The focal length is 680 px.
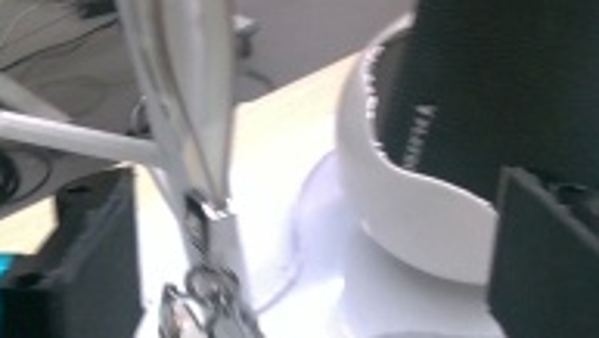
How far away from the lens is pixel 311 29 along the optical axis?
77.06 inches

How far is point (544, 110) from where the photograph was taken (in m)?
0.28

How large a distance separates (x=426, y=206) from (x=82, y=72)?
1.75 m

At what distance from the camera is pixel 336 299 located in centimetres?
31.2

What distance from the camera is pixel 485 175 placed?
281 mm

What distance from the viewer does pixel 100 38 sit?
202.7 centimetres

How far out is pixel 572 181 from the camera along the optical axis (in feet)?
0.92

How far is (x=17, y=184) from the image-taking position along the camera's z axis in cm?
149.4

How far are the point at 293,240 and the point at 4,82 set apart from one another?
1578 millimetres

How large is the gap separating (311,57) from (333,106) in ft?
4.54

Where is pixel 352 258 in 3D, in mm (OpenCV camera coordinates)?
(25, 45, 331)

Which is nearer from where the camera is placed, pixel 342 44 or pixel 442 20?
pixel 442 20

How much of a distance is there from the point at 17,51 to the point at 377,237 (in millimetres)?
1976

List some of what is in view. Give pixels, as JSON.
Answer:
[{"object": "silver clip", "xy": [228, 317]}]

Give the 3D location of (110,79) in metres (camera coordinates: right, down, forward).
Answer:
(-0.518, -0.243, 1.825)

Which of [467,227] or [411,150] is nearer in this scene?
[467,227]

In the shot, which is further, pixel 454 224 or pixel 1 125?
pixel 454 224

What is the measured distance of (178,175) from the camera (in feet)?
0.67
